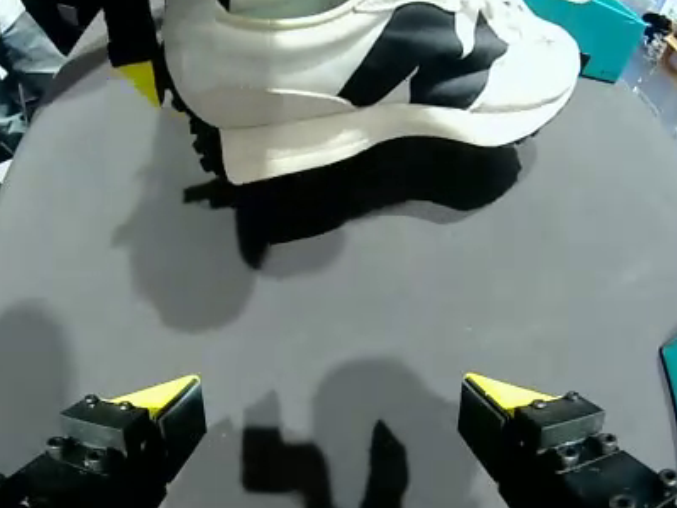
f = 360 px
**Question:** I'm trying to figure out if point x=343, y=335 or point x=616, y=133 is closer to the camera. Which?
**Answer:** Between point x=616, y=133 and point x=343, y=335, the nearer to the camera turns out to be point x=343, y=335.

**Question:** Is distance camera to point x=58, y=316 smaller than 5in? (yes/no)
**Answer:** no

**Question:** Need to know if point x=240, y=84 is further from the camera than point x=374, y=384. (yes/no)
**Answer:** no

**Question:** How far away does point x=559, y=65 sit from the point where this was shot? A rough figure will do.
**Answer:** The camera sees point x=559, y=65 at a depth of 7in.

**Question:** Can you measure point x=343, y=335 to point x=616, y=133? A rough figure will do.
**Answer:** The straight-line distance between point x=343, y=335 and point x=616, y=133 is 18in.

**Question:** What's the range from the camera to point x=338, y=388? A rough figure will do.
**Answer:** In camera coordinates, point x=338, y=388 has a depth of 8in.

